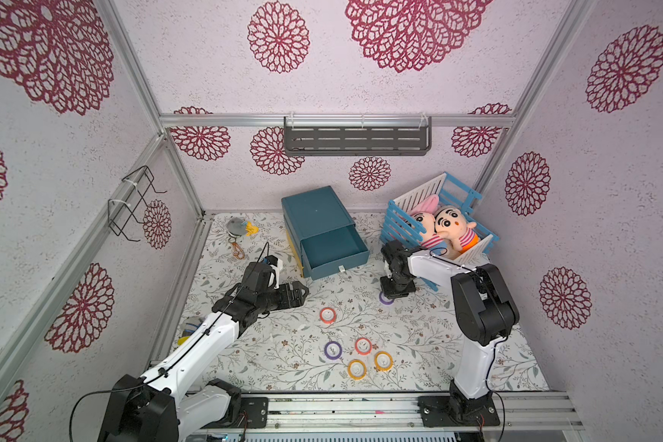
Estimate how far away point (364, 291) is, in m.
0.997
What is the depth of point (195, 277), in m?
1.036
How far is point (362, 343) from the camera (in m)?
0.879
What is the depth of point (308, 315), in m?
0.940
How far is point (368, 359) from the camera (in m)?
0.848
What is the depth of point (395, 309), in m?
0.951
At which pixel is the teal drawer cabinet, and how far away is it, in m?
(324, 236), 0.864 m
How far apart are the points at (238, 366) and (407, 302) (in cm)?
57.8
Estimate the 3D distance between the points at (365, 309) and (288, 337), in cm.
26.7
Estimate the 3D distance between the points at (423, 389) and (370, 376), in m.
0.149
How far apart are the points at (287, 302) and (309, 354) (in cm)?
23.0
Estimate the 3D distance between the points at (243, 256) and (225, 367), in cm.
40.3
